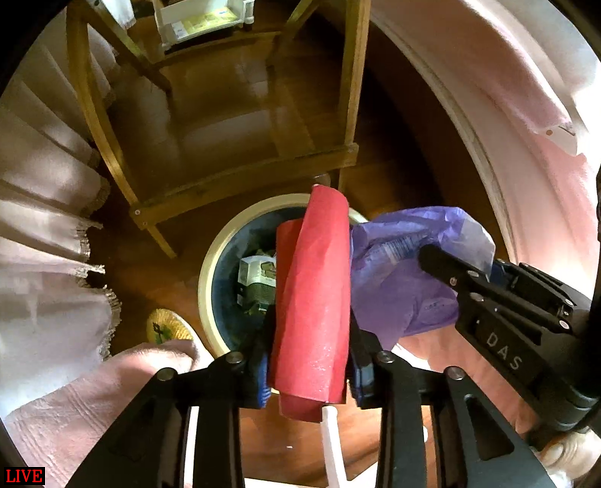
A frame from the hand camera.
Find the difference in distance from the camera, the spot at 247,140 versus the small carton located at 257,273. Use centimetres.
14.3
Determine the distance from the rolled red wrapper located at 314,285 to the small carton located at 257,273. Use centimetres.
32.0
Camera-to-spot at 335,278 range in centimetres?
8.3
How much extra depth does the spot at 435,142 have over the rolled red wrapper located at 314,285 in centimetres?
30.5
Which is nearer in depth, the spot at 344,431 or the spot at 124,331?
spot at 124,331
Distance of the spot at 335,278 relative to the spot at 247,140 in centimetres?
54.4
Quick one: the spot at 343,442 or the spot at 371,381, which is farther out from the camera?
spot at 343,442
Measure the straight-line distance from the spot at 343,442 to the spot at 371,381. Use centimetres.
63.6
